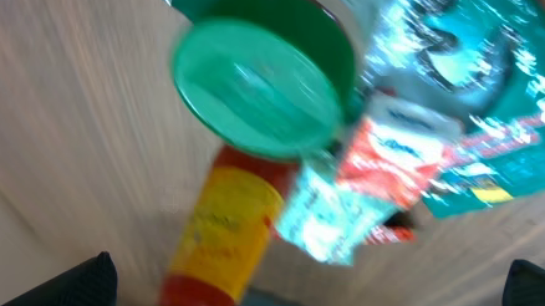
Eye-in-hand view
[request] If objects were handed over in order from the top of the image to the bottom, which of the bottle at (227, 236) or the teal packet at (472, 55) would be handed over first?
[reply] the teal packet
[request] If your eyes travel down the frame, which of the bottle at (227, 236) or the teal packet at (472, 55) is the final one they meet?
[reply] the bottle
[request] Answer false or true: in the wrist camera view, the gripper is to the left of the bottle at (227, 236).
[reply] false
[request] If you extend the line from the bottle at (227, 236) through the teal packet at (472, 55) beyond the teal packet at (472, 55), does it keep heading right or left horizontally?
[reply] right
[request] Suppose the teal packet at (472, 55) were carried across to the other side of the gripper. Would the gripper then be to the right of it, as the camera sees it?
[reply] yes
